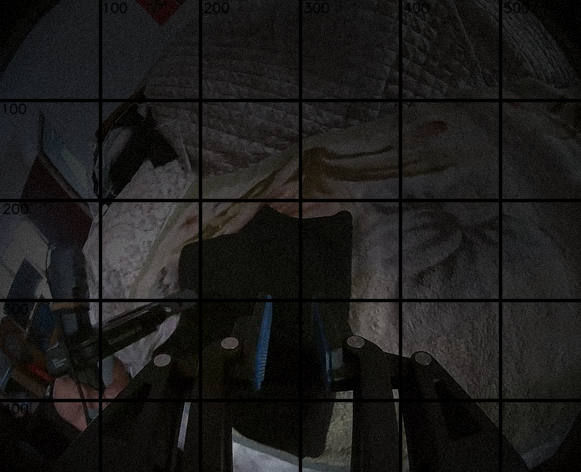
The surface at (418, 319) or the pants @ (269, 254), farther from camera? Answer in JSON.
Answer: {"value": "pants @ (269, 254)"}
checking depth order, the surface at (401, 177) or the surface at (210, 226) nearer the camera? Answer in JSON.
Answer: {"value": "surface at (401, 177)"}
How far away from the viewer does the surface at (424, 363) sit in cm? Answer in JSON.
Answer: {"value_cm": 6.2}
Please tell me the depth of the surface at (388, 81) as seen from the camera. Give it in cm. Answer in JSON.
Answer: {"value_cm": 31.4}
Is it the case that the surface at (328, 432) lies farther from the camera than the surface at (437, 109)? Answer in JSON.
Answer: {"value": false}
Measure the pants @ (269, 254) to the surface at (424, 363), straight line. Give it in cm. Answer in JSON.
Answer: {"value_cm": 17.1}
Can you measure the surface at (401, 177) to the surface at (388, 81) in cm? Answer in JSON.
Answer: {"value_cm": 26.8}
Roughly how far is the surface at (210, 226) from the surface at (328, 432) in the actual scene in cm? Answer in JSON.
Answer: {"value_cm": 38.2}
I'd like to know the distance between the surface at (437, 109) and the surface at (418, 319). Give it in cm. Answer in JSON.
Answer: {"value_cm": 34.4}
